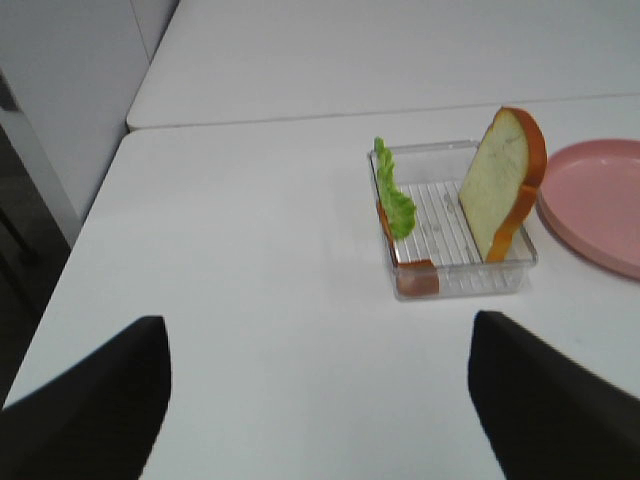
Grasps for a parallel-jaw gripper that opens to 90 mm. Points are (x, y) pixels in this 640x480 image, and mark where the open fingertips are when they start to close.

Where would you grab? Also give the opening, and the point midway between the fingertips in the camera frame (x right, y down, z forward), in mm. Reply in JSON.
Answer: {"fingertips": [[368, 218], [423, 210]], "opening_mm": 62, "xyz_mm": [85, -4, 539]}

